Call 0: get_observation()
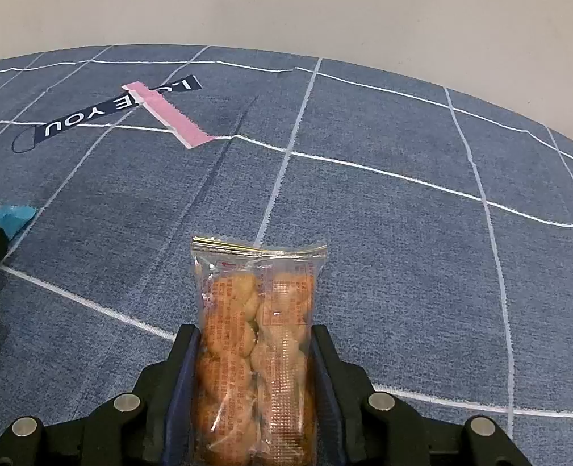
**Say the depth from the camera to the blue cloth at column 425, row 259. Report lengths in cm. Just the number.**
15.8

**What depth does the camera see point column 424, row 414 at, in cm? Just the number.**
11.0

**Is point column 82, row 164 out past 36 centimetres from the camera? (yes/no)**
no

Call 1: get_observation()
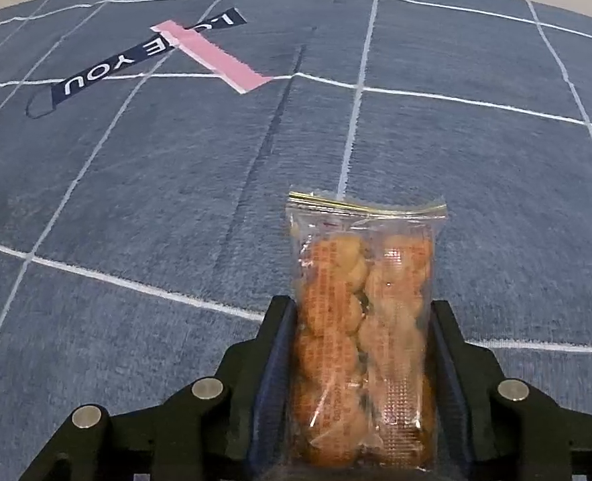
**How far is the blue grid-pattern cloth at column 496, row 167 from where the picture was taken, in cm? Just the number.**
15.9

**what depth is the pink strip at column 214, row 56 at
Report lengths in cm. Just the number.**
22.3

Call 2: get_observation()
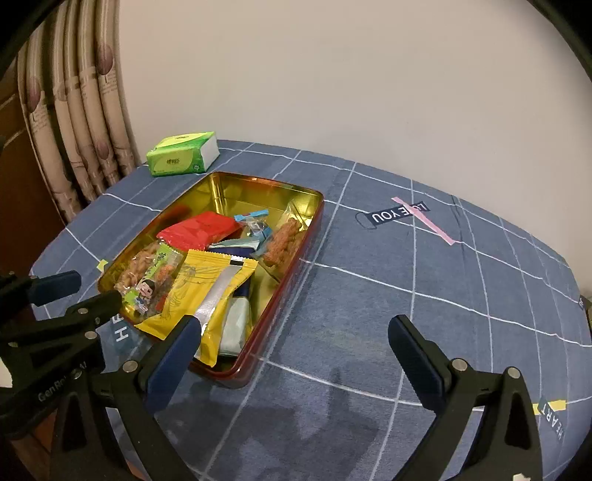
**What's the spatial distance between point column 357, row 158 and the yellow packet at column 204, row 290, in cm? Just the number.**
41.9

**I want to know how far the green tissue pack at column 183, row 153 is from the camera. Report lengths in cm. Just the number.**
37.0

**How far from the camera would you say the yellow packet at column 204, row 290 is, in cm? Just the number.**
16.6

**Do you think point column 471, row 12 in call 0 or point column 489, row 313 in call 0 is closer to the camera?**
point column 489, row 313 in call 0

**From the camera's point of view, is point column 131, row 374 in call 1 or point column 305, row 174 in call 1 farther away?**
point column 305, row 174 in call 1

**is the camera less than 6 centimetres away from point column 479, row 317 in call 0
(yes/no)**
no

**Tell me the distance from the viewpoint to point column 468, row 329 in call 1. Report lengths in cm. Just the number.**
12.2

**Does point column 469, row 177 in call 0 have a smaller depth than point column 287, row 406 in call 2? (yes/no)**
no

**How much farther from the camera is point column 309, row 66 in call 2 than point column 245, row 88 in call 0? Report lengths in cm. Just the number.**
9.5

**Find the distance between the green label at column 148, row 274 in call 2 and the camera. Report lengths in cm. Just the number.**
18.7

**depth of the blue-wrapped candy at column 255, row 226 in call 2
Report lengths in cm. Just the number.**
26.3

